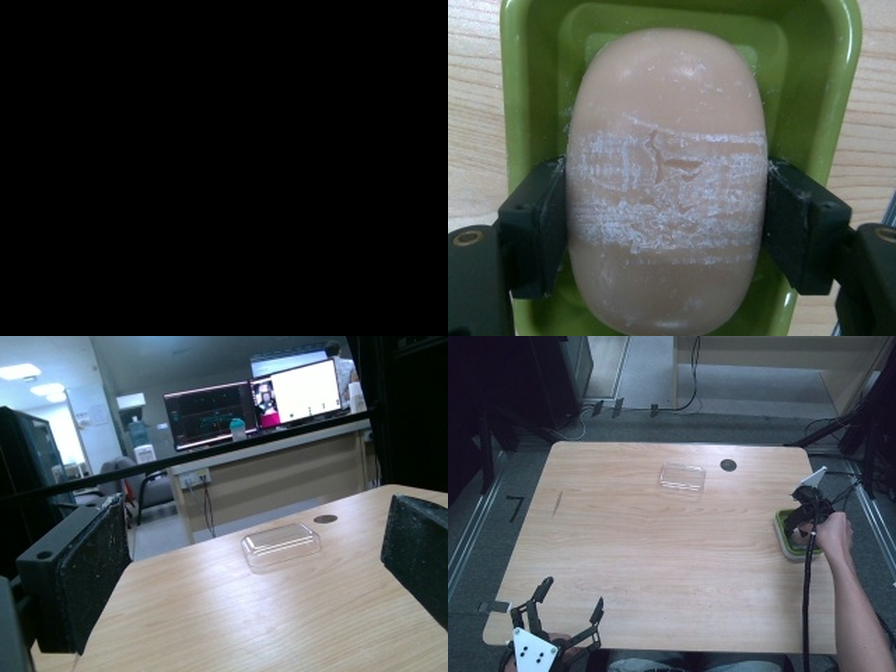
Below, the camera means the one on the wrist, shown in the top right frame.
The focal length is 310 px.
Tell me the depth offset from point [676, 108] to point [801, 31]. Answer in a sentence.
The front-to-back separation from point [676, 108] back to point [801, 31] is 2.5 cm.
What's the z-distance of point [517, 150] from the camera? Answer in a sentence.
Point [517, 150] has a depth from the camera of 7.7 cm.
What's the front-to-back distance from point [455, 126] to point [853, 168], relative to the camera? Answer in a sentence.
Relative to point [455, 126], point [853, 168] is further back by 2.1 cm.
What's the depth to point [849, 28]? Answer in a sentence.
The distance between the lens and point [849, 28] is 8.6 cm.
